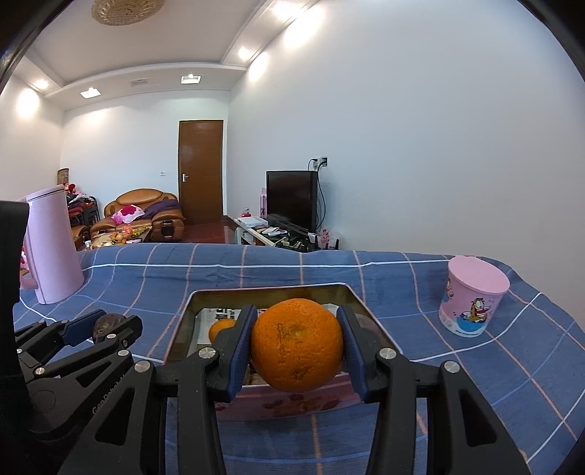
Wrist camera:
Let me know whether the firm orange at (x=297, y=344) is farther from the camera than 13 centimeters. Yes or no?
No
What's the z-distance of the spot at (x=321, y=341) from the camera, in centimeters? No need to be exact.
I'd estimate 9 centimeters.
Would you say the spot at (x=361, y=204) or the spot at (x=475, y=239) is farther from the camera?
The farther one is the spot at (x=361, y=204).
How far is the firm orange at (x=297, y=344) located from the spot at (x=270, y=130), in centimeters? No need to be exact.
Approximately 264 centimeters.
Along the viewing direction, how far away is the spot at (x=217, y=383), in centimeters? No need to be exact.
Its depth is about 6 centimeters.
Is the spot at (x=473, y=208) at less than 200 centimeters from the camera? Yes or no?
Yes
